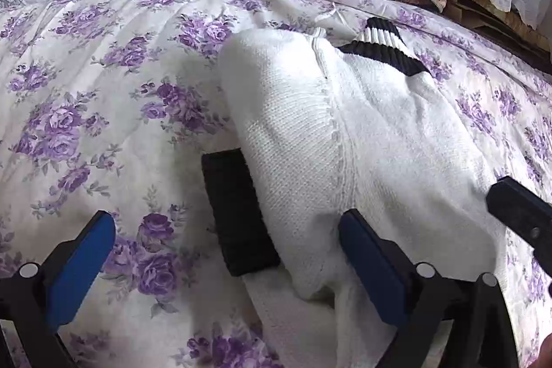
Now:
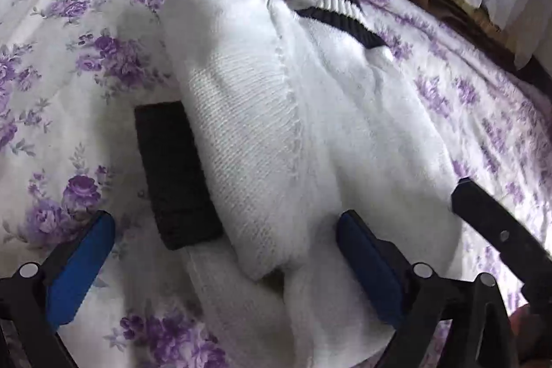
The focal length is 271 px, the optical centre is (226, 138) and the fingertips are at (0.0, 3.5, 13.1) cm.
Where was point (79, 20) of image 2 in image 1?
[139, 69]
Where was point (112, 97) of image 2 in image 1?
[179, 142]
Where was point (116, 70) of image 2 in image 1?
[179, 117]
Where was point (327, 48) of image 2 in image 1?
[371, 82]
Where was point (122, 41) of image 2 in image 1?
[182, 88]
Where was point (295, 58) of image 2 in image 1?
[340, 96]
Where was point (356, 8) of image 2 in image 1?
[394, 36]
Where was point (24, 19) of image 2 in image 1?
[84, 68]
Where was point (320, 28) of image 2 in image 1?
[362, 63]
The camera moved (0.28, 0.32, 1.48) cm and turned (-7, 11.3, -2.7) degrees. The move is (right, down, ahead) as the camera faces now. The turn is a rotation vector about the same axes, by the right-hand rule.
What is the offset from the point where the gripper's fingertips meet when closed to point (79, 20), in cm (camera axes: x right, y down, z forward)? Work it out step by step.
In image 1: (139, 69)
Lens distortion: too large to triangulate
Estimated depth: about 15.9 cm
Right of the camera: about -10.4 cm
Down from the camera: about -8.3 cm
Offset = (right, down, depth) - fingertips = (-10.4, -8.3, 15.9) - (0.0, 3.5, 13.1) = (-10.4, -11.8, 2.8) cm
Is that point where the fingertips would close? no
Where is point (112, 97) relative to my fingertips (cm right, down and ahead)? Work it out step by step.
In image 1: (179, 142)
Lens distortion: small
Corrected for the turn = (179, 142) rotated by (7, -11.3, 2.7) degrees = (121, 104)
Parallax in x = 121 - 112 = 9 px, too small to triangulate
Estimated depth: about 14.1 cm
Right of the camera: about -6.3 cm
Down from the camera: about -2.3 cm
Offset = (right, down, depth) - fingertips = (-6.3, -2.3, 14.1) - (0.0, 3.5, 13.1) = (-6.3, -5.8, 1.0) cm
Is that point where the fingertips would close? no
